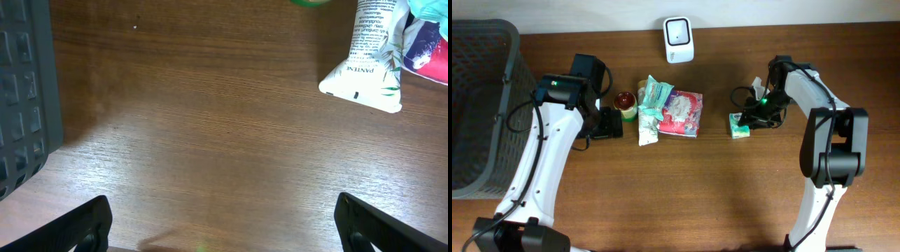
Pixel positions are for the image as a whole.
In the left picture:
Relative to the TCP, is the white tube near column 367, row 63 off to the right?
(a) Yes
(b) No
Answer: a
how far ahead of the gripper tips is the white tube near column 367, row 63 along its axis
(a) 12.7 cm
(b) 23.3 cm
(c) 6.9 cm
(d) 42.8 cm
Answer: a
